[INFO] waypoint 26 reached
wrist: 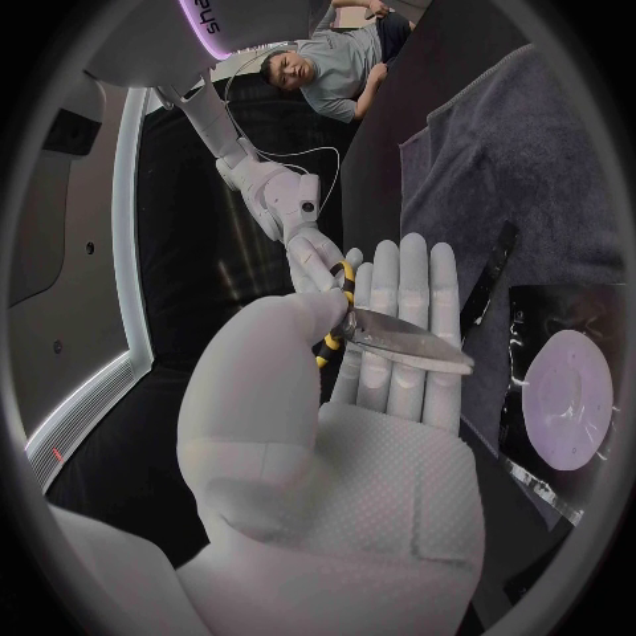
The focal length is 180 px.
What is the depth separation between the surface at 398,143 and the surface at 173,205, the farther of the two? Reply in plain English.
The surface at 173,205 sits 0.713 m further back.
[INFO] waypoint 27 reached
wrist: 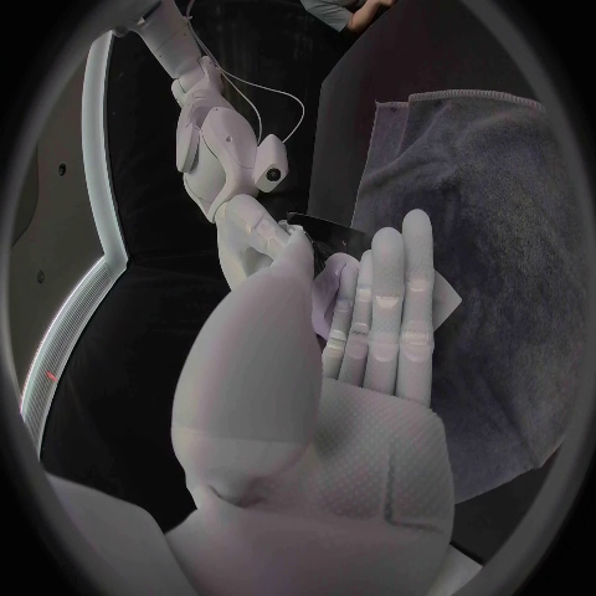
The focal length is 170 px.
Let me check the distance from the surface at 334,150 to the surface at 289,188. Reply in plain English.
0.878 m
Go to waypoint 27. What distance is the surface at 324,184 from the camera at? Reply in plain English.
It's roughly 0.430 m from the lens.
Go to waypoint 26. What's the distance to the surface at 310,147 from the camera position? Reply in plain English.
Depth: 1.072 m.
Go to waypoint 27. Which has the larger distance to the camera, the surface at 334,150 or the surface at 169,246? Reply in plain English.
That's the surface at 169,246.
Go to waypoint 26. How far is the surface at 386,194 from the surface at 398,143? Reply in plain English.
0.086 m
